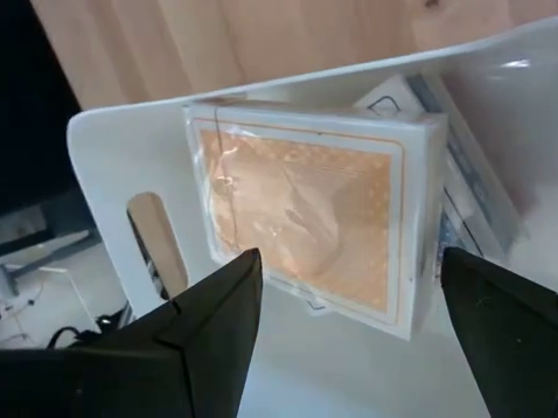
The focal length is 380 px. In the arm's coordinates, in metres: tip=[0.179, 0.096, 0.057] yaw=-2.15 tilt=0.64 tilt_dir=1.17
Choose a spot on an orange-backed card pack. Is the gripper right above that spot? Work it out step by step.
Orange-backed card pack: pixel (304, 225)
Going straight down, the gripper lands at: (363, 266)
Gap right in the picture: about -0.022 m
Gap up in the picture: about 0.006 m
Picture right, in the arm's axes = (cos(yaw), sin(yaw)) = (cos(-2.15), sin(-2.15)) = (-0.547, -0.837)
Picture up, in the arm's axes = (-sin(yaw), cos(yaw)) = (0.837, -0.547)
Move = gap right * picture right + gap up * picture up = -0.022 * (-0.547, -0.837) + 0.006 * (0.837, -0.547) = (0.017, 0.015) m
Target = tip + move = (0.179, 0.096) + (0.017, 0.015) = (0.196, 0.111) m
Length of the move = sqrt(0.017^2 + 0.015^2) = 0.023 m
Lined up (within 0.02 m)? 0.023 >= 0.02, so no
